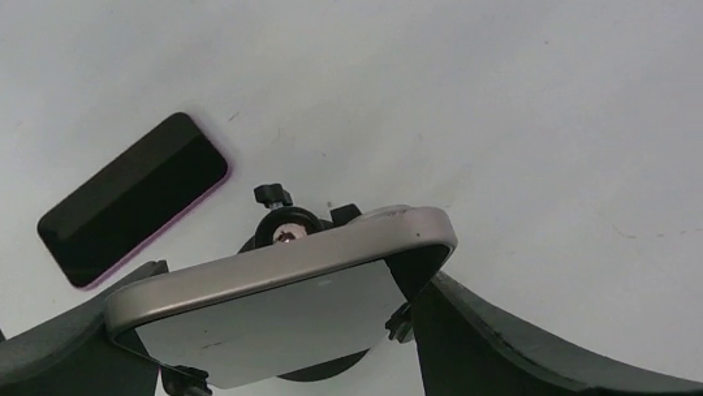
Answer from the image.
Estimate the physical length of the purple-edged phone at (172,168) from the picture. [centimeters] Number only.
14.4

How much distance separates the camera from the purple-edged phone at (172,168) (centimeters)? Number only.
39.0

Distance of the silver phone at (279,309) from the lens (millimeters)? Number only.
107

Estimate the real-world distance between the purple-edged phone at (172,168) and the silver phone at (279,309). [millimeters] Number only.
301

